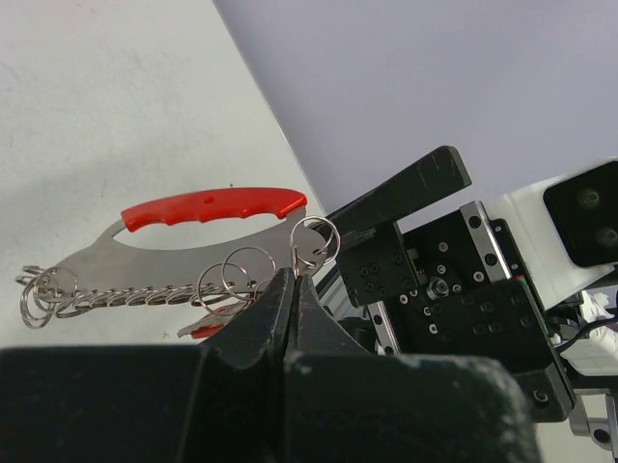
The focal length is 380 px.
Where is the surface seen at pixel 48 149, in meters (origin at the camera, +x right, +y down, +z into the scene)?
(-0.292, -0.097, 0.424)

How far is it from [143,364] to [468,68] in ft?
2.29

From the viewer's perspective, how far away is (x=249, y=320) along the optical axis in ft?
0.31

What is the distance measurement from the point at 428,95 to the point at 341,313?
427mm

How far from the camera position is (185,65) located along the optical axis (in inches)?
24.23

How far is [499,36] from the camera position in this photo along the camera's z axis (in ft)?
1.87

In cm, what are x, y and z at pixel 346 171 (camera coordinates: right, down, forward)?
(8.2, -13.6, 79.8)

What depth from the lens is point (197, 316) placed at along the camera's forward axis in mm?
508

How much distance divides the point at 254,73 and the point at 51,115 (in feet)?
1.49

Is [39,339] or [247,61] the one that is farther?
[247,61]

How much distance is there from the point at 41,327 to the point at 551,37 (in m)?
0.74

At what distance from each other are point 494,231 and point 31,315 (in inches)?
15.22

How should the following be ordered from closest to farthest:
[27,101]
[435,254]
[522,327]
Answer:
[522,327], [435,254], [27,101]

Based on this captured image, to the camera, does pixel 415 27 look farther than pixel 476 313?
Yes

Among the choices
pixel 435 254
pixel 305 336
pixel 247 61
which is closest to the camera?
pixel 305 336

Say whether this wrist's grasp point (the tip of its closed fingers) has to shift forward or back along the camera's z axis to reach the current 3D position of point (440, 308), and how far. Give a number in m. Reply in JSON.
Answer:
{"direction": "forward", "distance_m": 0.048}

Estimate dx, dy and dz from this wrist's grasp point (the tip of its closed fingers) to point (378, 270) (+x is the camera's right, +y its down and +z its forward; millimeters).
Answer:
(46, 3, 68)

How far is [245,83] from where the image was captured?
71.6 cm

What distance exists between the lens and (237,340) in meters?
0.08

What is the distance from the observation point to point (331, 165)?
80.8 centimetres

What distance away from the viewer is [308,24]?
70.1 centimetres

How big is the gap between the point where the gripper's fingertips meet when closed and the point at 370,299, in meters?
0.09

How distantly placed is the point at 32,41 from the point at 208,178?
263mm

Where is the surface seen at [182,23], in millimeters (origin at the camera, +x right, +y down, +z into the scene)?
(-210, -360, 637)

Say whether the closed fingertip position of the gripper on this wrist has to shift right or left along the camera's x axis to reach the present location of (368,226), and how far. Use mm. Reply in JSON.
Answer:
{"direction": "right", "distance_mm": 38}

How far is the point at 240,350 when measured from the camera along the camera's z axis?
74mm

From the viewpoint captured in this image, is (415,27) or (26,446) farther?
(415,27)
